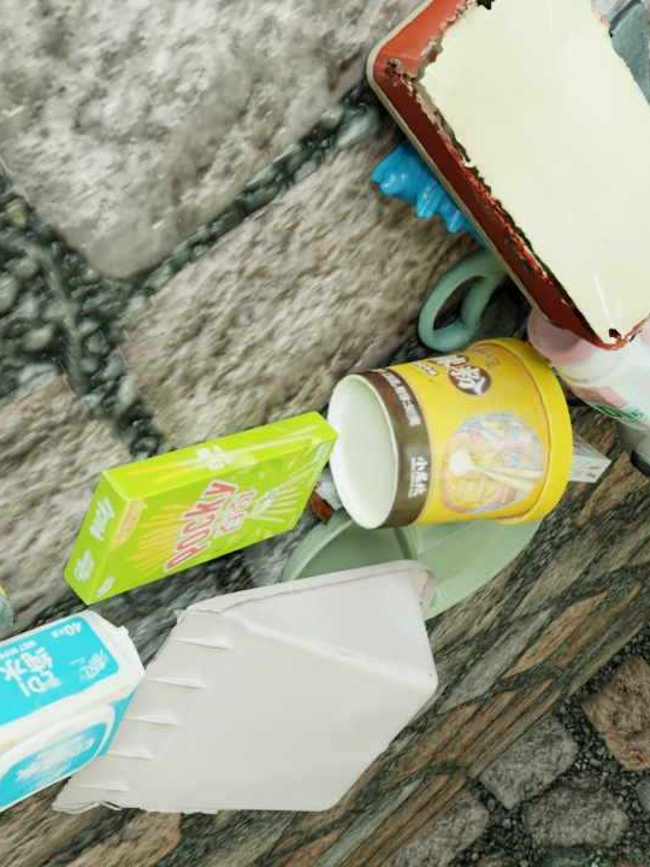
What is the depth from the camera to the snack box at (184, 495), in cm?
63.0
